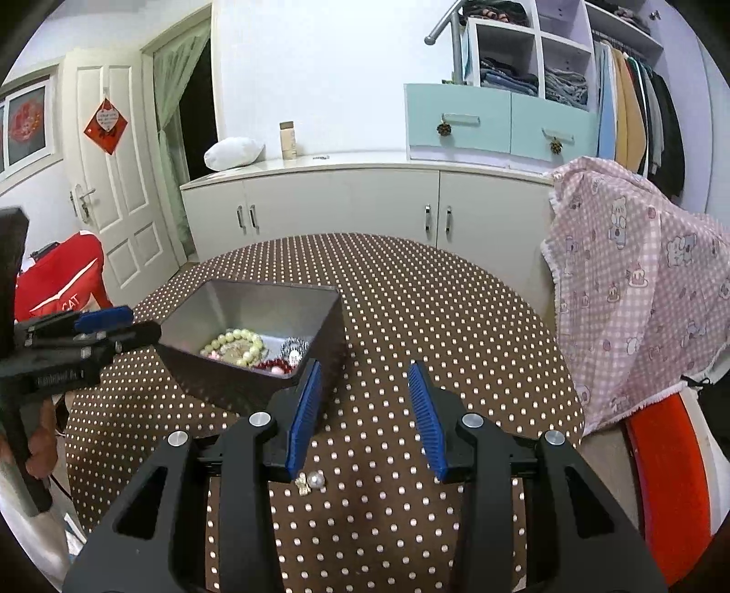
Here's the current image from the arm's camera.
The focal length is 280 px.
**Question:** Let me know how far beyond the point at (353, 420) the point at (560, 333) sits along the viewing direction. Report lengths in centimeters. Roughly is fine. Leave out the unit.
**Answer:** 60

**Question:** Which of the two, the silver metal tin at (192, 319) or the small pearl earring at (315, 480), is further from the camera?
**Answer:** silver metal tin

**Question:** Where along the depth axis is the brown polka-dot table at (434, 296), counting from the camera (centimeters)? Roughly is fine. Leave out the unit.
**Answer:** 32

